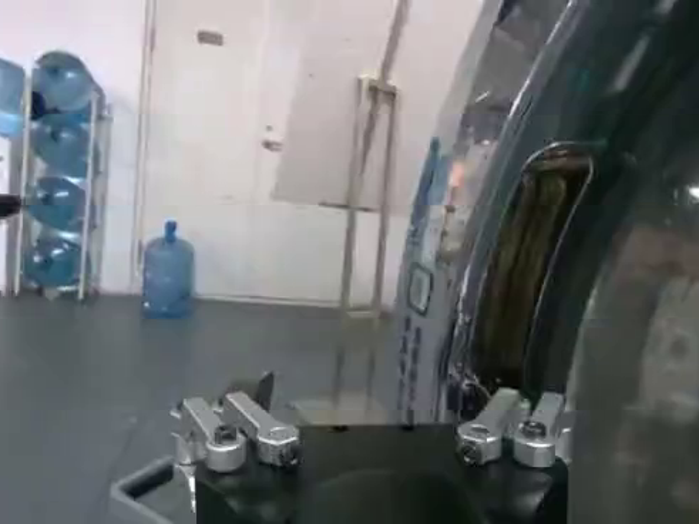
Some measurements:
Q: Let me check the distance from point <319, 406> to point <363, 140>. Use m. Roughly is fine. Return JSON.
A: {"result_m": 0.9}
Q: Let me check the distance from point <302, 190> to point <312, 127>. Use m. Roughly is fine. Return JSON.
A: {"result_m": 0.2}
Q: Let me check the distance from point <433, 44> to point <372, 50>. Use m. Roughly is fine. Return JSON.
A: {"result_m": 0.2}
Q: From the camera, how far is point <372, 50>, in m? Roughly is fine. Return JSON.
A: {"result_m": 1.3}
